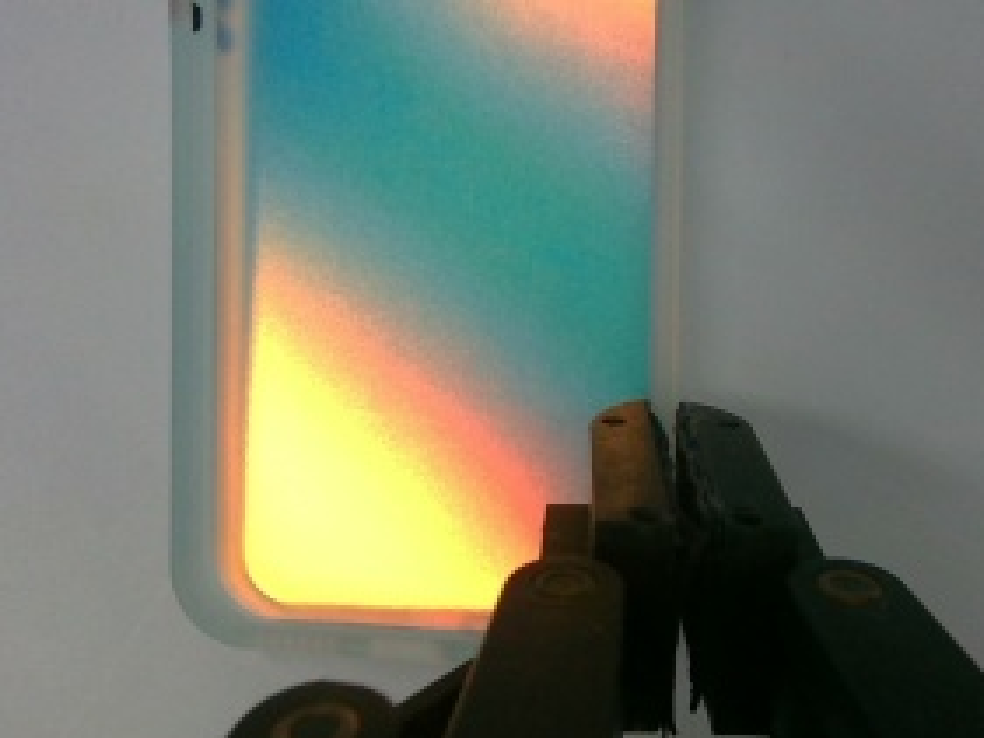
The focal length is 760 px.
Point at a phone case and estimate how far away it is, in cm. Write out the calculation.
Pixel: (425, 288)
Endpoints: (176, 323), (656, 323)
Size in the image = 656 - 176 = 480 px
Physical size ≈ 7.6 cm
Distance from the camera = focal length * physical size / size in the image = 760 * 7.6 / 480 = 12.0 cm
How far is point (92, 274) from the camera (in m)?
0.122
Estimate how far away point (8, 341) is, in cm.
12.5
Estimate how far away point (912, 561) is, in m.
0.107
